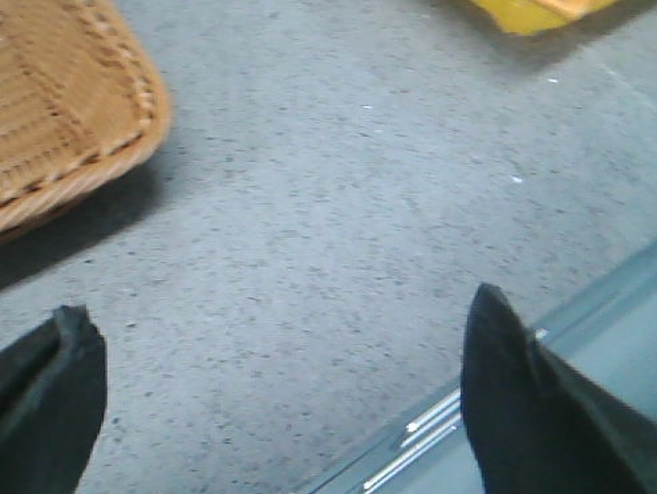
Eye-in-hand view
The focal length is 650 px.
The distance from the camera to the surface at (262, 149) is 351 mm.
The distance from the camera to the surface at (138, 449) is 268 mm.
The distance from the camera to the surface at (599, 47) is 414 mm.
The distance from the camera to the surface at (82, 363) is 100 mm.
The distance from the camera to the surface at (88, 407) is 105 mm.
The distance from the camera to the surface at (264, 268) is 315 mm.
